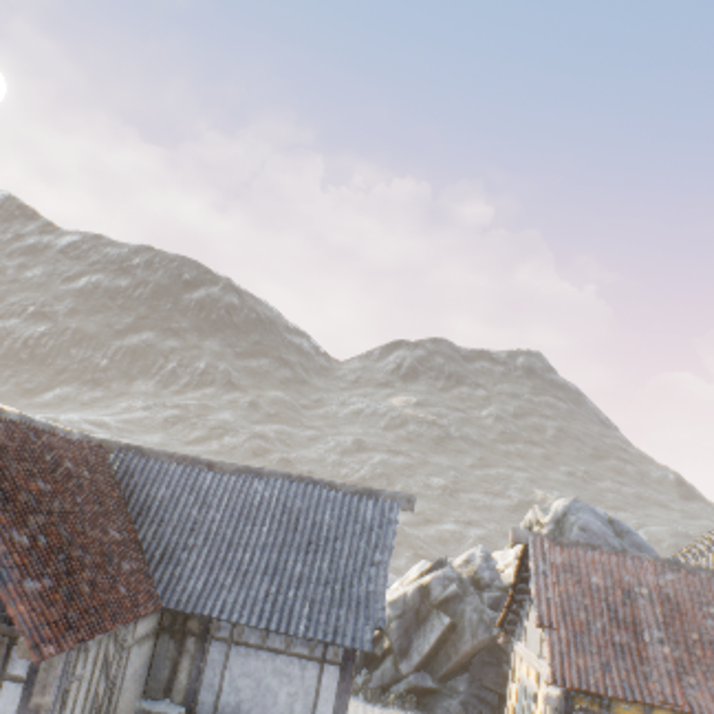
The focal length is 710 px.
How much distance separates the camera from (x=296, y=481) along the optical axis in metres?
17.0

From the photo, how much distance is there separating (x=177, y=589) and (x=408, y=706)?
435 inches

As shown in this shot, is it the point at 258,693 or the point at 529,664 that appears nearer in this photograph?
the point at 258,693

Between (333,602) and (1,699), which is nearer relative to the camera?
(1,699)

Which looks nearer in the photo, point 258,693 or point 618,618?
point 258,693

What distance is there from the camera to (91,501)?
1406cm

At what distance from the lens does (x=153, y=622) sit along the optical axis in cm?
1436

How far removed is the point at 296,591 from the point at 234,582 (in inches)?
51.4

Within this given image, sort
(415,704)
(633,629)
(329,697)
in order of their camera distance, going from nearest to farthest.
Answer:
1. (329,697)
2. (633,629)
3. (415,704)

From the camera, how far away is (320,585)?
1501 centimetres

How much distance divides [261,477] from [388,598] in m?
10.8

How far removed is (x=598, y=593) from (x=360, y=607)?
572cm

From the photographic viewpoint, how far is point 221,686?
14.7 meters

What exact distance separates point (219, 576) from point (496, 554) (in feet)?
47.5

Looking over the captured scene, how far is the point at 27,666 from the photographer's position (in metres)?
9.84

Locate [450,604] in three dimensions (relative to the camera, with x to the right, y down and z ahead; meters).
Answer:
(3.18, 8.53, 24.53)

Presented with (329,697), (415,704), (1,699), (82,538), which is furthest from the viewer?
(415,704)

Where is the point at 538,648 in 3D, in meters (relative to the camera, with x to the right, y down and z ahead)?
(4.16, 6.74, 16.54)

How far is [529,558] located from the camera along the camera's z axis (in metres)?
17.0

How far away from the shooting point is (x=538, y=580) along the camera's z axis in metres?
16.5

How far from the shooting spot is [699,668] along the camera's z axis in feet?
50.4

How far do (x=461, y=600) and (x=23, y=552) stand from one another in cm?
1757

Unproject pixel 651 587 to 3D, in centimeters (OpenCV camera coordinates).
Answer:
(683, 538, 1673)
